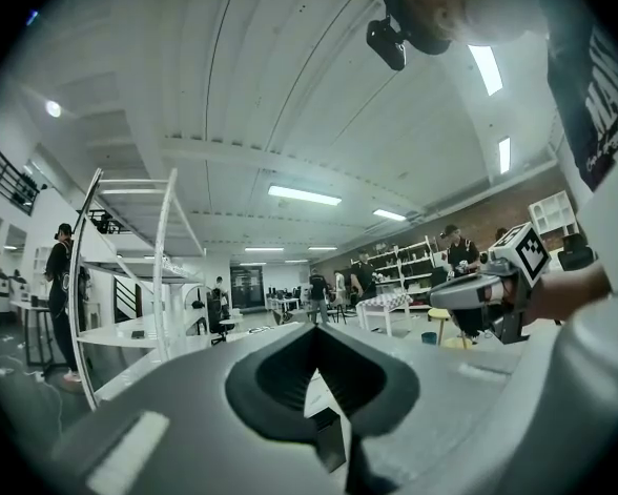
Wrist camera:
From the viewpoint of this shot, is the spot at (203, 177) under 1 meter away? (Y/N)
N.
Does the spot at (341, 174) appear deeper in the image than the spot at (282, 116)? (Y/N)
Y.
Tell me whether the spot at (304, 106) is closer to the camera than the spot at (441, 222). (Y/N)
Y.
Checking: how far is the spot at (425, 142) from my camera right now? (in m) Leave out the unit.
1.67
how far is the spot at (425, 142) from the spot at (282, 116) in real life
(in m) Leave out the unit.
1.95
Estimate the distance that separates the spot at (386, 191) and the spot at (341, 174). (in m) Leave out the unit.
1.26
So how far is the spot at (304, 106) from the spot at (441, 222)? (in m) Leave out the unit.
4.37
